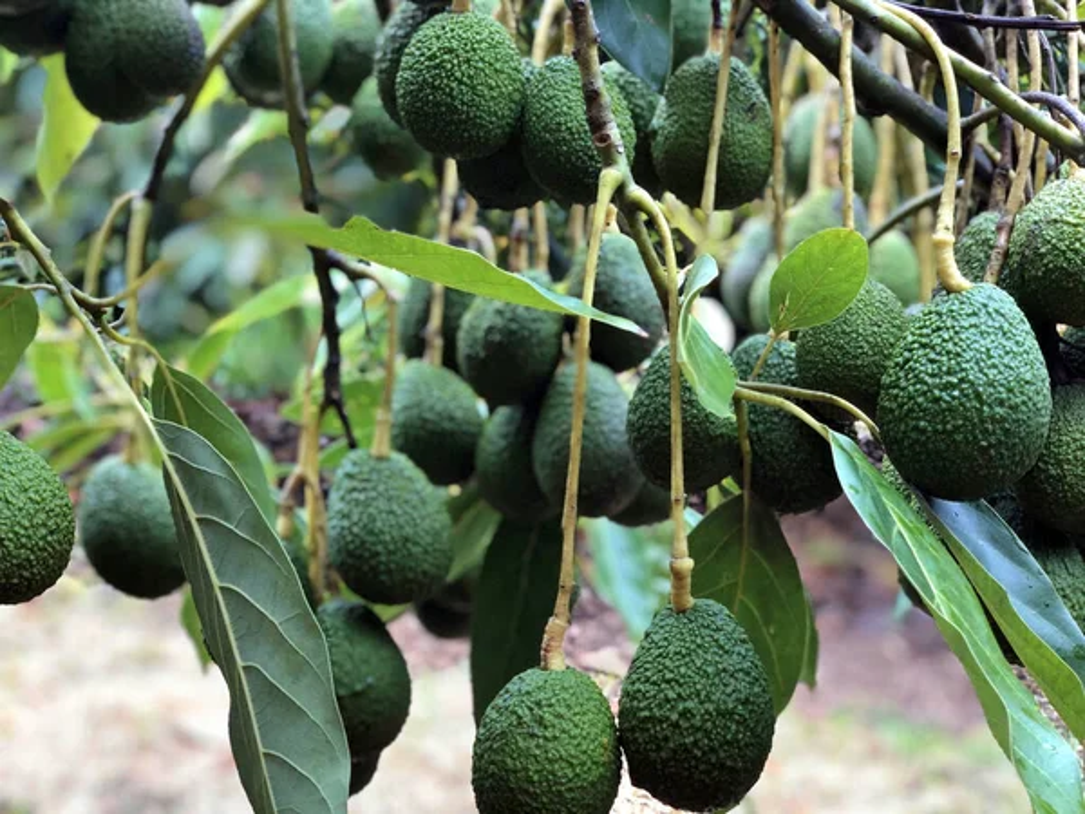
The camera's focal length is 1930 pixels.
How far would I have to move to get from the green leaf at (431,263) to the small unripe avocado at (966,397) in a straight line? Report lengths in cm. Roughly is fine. Close to 23 centimetres.
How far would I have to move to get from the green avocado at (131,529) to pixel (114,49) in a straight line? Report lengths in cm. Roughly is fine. Close to 29 centimetres.
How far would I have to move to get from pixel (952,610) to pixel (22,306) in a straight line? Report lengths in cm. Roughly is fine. Close to 48 centimetres.
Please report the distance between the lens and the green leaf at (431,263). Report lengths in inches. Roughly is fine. It's 32 inches away.
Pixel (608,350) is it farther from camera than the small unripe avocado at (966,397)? Yes
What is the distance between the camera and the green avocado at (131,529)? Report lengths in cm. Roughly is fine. It's roughly 119 centimetres from the lens.
